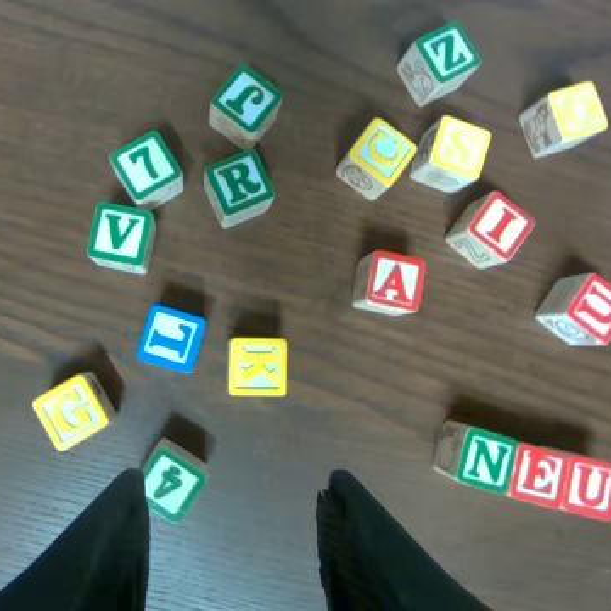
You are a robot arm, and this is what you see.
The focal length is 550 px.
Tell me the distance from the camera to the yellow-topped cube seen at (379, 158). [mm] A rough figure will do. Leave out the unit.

303

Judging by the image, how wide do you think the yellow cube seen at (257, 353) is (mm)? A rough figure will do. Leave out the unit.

30

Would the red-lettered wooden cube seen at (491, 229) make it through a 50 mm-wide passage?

Yes.

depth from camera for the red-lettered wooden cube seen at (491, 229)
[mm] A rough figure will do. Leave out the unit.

304

